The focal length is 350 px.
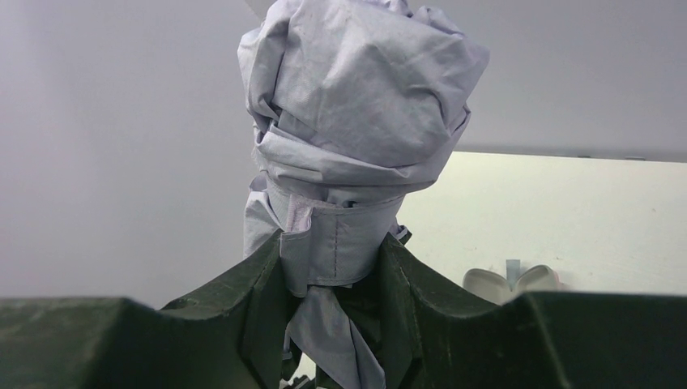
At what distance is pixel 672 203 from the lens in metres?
0.50

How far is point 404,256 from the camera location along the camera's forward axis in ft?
0.36

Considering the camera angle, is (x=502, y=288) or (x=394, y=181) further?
(x=502, y=288)

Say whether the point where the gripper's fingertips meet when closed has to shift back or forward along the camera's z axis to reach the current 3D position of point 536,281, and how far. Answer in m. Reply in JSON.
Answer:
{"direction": "forward", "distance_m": 0.376}

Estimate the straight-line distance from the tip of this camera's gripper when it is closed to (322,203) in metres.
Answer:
0.04

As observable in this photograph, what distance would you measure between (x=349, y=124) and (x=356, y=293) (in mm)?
62

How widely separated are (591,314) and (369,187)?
0.07 meters

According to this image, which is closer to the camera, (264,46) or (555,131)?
(264,46)

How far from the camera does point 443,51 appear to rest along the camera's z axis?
9.2 centimetres

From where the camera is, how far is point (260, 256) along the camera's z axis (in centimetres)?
10.9

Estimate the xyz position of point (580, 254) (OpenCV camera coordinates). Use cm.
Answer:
(36.6, 9.3, 53.1)

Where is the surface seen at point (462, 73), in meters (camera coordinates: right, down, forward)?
(0.032, -0.032, 0.094)

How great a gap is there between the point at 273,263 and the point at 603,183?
659 millimetres

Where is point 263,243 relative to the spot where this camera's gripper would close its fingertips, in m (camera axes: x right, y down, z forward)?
(-0.024, -0.001, -0.026)

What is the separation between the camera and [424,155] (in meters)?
0.10

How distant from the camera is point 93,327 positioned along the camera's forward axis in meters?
0.03

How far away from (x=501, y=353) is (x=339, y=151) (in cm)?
7.0

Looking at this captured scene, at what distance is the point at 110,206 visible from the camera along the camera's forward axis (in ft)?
2.33

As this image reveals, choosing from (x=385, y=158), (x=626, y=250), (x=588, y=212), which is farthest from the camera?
(x=588, y=212)

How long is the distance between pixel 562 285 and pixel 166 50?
0.85 meters

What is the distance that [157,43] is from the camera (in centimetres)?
72.3

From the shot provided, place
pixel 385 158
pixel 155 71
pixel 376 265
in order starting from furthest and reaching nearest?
pixel 155 71 > pixel 376 265 > pixel 385 158

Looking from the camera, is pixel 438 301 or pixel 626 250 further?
pixel 626 250

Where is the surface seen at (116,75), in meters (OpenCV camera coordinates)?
(-0.444, -0.234, 0.688)

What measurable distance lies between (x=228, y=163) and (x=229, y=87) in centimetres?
17.7

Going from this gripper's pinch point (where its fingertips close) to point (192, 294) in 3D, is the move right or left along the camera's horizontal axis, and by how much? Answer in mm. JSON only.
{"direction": "left", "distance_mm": 31}

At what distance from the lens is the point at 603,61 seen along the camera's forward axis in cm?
48.0
